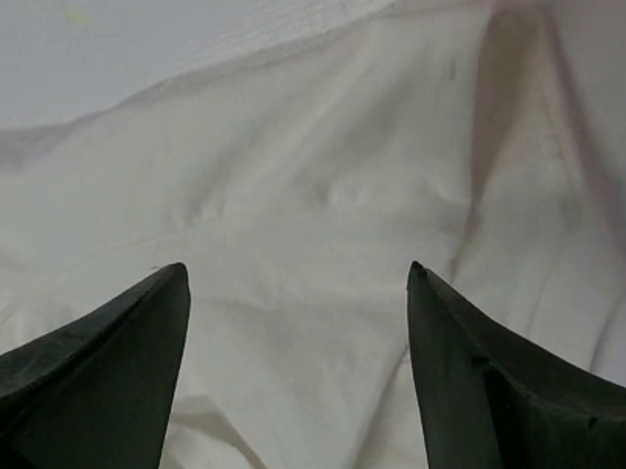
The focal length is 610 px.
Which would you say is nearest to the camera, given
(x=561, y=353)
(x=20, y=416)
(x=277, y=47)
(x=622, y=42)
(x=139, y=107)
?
(x=20, y=416)

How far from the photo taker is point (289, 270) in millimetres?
230

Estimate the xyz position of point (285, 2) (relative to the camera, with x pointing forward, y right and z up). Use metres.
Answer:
(0.220, -0.010, 0.085)

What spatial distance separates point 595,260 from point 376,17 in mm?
106

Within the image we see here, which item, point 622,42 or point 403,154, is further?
point 403,154

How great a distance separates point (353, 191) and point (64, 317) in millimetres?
162

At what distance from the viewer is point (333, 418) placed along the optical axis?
0.766 ft

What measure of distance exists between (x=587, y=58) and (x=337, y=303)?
11.6 cm

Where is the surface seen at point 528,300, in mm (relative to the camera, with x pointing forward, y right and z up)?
(200, 70, -21)

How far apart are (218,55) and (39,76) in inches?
4.13

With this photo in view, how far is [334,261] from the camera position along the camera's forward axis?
0.727ft

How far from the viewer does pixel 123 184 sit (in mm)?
267

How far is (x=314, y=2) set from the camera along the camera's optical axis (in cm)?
21.4

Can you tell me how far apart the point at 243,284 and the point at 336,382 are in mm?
52

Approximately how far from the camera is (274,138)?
0.228 metres

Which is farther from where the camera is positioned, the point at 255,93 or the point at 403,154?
the point at 255,93

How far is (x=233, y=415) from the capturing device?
259mm

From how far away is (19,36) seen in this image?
0.287 m

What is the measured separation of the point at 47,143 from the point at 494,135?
21.3 centimetres

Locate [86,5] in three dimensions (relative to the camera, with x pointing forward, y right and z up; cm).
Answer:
(26.4, -10.0, 10.1)

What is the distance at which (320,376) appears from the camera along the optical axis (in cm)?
23.3

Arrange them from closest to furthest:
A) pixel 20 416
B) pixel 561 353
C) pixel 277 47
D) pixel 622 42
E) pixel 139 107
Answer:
1. pixel 20 416
2. pixel 622 42
3. pixel 561 353
4. pixel 277 47
5. pixel 139 107

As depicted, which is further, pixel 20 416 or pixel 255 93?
pixel 255 93
